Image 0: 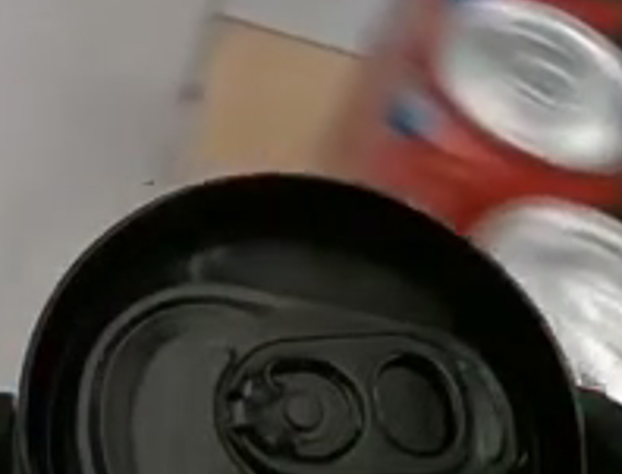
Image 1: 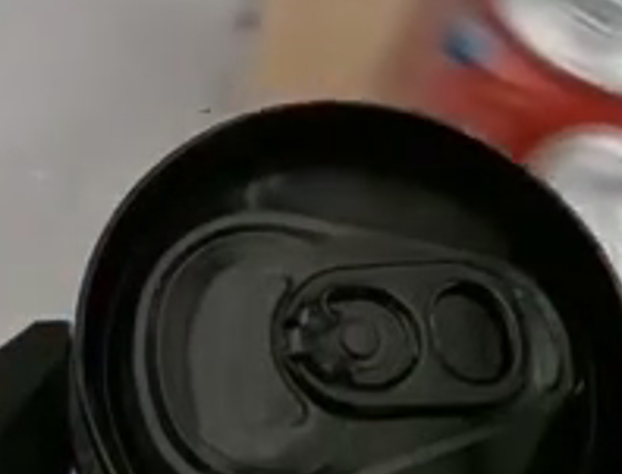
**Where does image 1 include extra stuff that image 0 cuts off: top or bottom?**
Bottom

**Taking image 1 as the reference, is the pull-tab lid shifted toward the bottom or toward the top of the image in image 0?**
Toward the bottom

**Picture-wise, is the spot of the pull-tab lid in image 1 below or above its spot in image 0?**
Above

